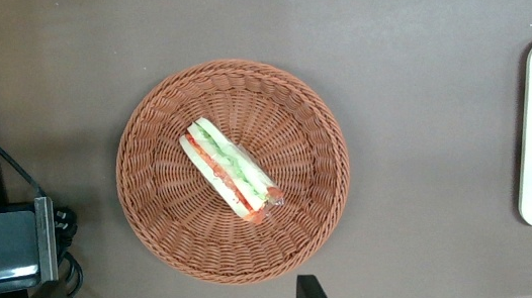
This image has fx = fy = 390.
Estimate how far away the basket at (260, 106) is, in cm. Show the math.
Physical span: about 29.0 cm
Edge pixels: (116, 171), (348, 171)
Apparent span = 348 - 116 = 232 px
Depth = focal length * physical span / apparent span = 390 * 29.0 / 232 = 48.8 cm
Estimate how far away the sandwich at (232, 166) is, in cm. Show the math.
Physical span: about 5.6 cm
Edge pixels: (212, 186), (247, 153)
Apparent span = sqrt((247 - 212)^2 + (186 - 153)^2) = 48 px
Depth = focal length * physical span / apparent span = 390 * 5.6 / 48 = 45.5 cm
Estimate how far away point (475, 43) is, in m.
0.51
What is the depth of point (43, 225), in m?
0.49
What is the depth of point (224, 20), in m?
0.51
